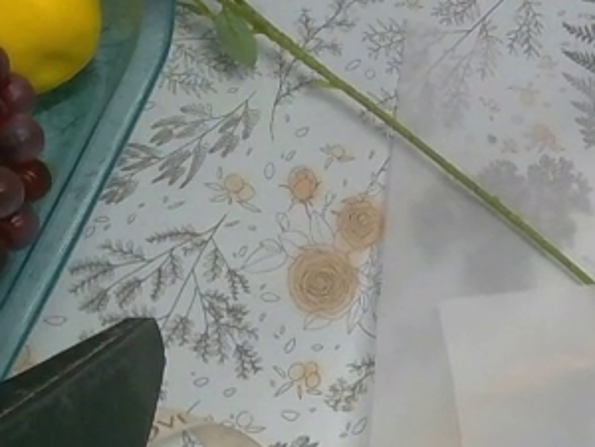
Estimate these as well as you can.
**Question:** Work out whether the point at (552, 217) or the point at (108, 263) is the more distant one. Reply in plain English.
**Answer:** Of the two, the point at (552, 217) and the point at (108, 263), the farther is the point at (552, 217).

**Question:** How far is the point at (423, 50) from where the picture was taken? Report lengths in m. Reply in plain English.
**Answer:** The distance between the camera and the point at (423, 50) comes out to 0.482 meters.

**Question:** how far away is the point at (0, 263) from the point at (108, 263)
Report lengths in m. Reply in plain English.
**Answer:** Between the point at (108, 263) and the point at (0, 263), the distance is 0.091 meters.

